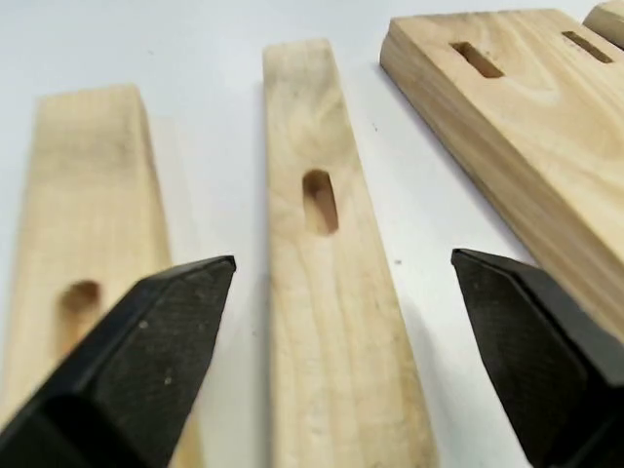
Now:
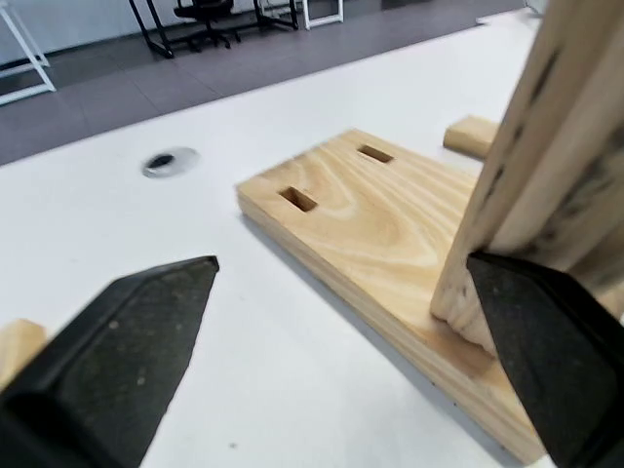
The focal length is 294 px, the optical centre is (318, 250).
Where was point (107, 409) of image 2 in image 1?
on the gripper
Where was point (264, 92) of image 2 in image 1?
out of view
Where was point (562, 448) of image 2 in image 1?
on the gripper
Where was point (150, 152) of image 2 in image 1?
out of view
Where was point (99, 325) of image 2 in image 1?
on the gripper
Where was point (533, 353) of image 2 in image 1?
on the gripper
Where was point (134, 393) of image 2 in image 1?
on the gripper
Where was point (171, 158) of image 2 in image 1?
out of view
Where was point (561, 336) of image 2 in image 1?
on the gripper
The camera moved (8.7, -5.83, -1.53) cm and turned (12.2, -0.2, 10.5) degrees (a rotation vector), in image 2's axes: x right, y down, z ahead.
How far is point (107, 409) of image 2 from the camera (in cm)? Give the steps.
Same point in image 1: it moves with the camera, so can't triangulate
Estimated depth ≈ 5.3 cm
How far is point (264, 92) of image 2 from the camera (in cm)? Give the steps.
Same point in image 1: out of view, so can't triangulate
Estimated depth ≈ 43.5 cm
